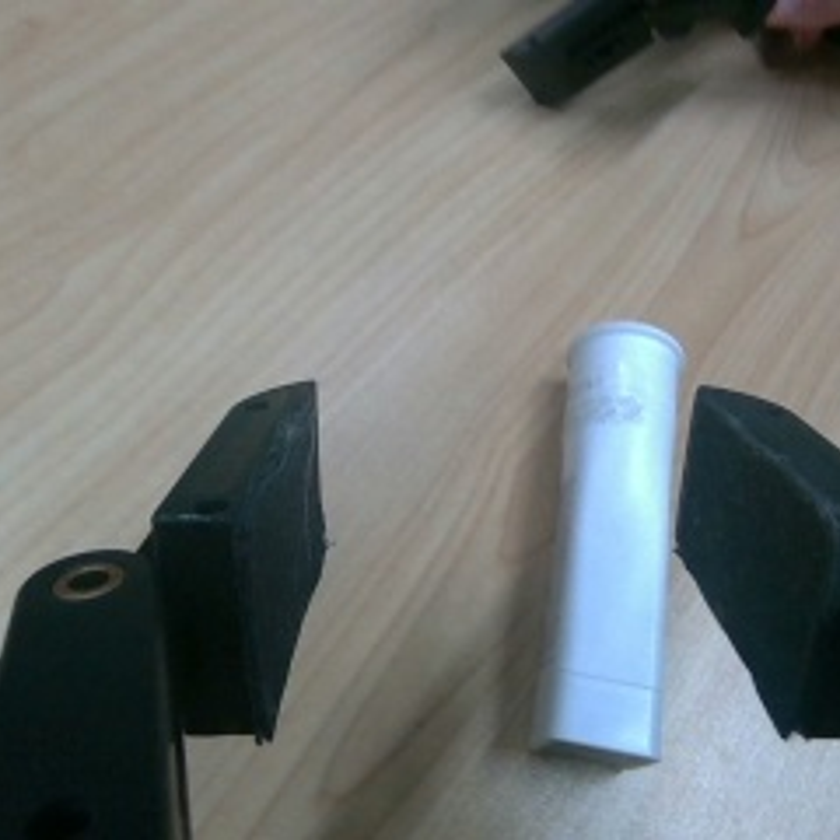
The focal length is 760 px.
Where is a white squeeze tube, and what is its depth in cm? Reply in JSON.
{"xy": [596, 722], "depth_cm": 12.8}
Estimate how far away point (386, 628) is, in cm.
15.3
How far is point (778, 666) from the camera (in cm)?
8.1
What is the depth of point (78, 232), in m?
0.198
